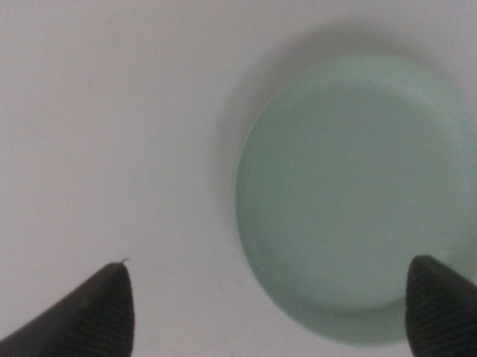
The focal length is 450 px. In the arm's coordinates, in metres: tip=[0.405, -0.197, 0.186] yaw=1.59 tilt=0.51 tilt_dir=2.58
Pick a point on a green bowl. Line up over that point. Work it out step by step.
Green bowl: pixel (363, 198)
Where the gripper would land: (182, 243)
Gap right in the picture ≈ 0.125 m
Gap up in the picture ≈ 0.026 m
Picture right, in the arm's axes = (cos(yaw), sin(yaw)) = (cos(1.59), sin(1.59)) = (-0.019, 1.000)
Picture up, in the arm's axes = (-sin(yaw), cos(yaw)) = (-1.000, -0.019)
Move = gap right × picture right + gap up × picture up = 0.125 × (-0.019, 1.000) + 0.026 × (-1.000, -0.019) = (-0.028, 0.125) m
Goal = tip + move = (0.405, -0.197) + (-0.028, 0.125) = (0.377, -0.072) m
Length of the move = √((-0.028)² + 0.125²) = 0.128 m
Lined up before moving (within 0.02 m)? 0.128 ≥ 0.02, so no
